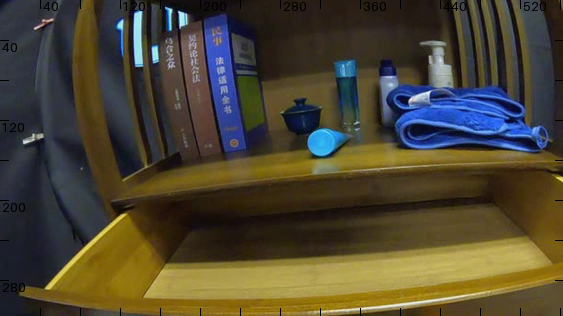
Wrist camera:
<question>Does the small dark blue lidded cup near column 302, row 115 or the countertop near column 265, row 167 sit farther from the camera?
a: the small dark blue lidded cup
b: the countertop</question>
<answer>a</answer>
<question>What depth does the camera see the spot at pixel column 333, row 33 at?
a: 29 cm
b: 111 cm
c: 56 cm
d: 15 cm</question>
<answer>c</answer>
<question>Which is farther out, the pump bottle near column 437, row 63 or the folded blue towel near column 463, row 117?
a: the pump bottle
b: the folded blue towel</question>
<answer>a</answer>
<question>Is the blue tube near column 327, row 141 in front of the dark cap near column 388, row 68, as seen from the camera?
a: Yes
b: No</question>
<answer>a</answer>
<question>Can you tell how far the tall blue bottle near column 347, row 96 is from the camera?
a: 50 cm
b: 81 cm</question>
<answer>a</answer>
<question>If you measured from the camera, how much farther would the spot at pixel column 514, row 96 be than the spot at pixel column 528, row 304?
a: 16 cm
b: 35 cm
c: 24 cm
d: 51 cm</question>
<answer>c</answer>
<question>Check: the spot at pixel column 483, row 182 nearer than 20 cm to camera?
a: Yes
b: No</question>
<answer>b</answer>
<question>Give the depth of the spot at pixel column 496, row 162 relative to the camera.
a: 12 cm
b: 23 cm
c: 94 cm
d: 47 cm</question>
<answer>b</answer>
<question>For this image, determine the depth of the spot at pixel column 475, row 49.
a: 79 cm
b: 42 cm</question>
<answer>b</answer>
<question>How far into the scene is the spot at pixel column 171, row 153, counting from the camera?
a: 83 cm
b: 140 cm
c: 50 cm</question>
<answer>c</answer>
